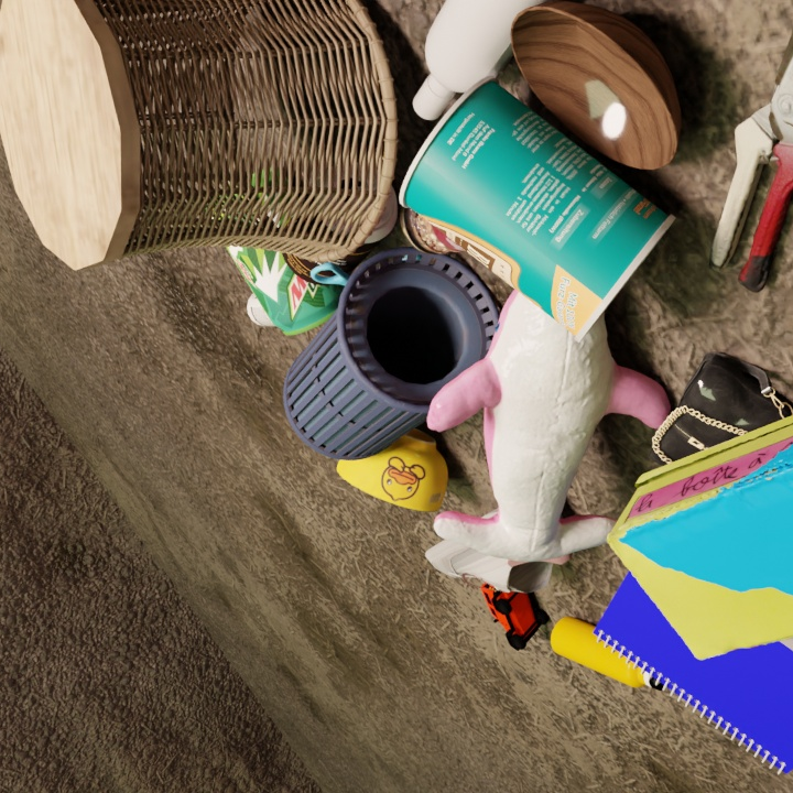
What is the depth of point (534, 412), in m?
0.724
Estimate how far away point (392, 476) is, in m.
1.037
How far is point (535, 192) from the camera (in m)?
0.593
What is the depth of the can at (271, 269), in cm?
97.0
